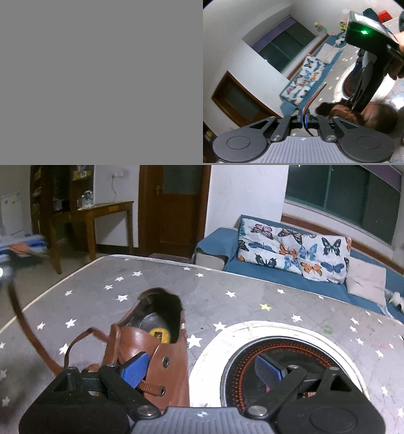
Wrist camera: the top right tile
Work out how far point (302, 79) is from the camera's viewpoint. (Unit: meters)
Answer:
1.94 m
Work out how far point (307, 88) is from the camera's viewpoint. (Unit: meters)
Answer:
1.79 m
Work out how far point (322, 37) is from the camera's viewpoint. (Unit: meters)
Answer:
3.04 m
Work out how far point (272, 92) is from the camera's viewpoint. (Unit: meters)
Answer:
2.03 m
Work out how far point (259, 62) is from the camera's viewpoint. (Unit: meters)
Answer:
1.92 m
Work out how far point (311, 9) is from the camera's viewpoint. (Unit: meters)
Answer:
2.17 m
Let me check the distance from point (272, 92) to point (307, 88). (Unit: meters)
Answer:
0.83 m
